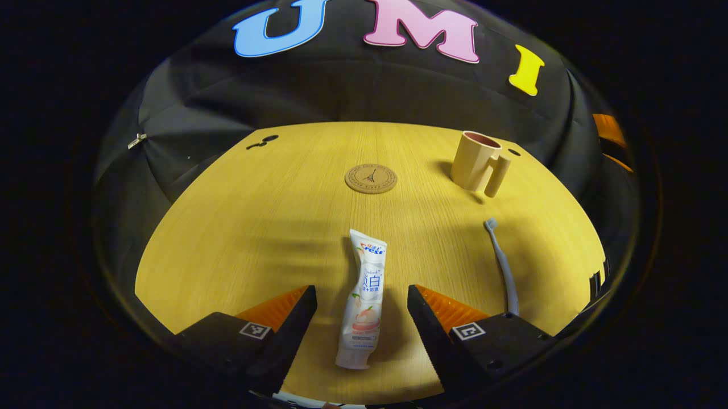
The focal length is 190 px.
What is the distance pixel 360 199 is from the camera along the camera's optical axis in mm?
264

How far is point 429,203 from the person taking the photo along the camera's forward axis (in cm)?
26.3

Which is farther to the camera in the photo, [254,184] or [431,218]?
[254,184]

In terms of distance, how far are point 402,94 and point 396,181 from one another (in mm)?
391

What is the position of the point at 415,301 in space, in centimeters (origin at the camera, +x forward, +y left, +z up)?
(11.9, -3.9, -8.1)

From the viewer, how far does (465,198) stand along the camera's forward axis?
27.3 cm

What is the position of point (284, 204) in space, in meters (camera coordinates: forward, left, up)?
(0.252, 0.120, 0.007)

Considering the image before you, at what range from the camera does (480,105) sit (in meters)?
0.42

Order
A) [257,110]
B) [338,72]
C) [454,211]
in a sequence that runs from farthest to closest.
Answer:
[257,110], [338,72], [454,211]

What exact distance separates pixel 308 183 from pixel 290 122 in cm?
42.2

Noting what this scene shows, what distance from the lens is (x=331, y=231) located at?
0.22 meters

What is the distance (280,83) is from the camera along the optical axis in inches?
15.55

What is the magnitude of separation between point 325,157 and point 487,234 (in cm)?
33.8

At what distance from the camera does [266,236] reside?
0.683ft

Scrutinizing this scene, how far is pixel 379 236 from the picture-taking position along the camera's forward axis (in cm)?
21.6

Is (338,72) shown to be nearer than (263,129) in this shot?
Yes

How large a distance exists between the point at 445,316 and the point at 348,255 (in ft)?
0.42

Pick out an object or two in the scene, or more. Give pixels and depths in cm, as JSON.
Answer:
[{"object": "white toothpaste tube", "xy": [364, 298], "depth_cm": 13.3}, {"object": "grey-blue toothbrush", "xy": [502, 264], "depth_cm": 17.3}, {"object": "beige cup", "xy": [476, 164], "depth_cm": 24.6}, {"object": "round brown coaster", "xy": [370, 179], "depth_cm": 29.9}, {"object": "wooden desktop", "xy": [255, 226], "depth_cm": 21.8}]
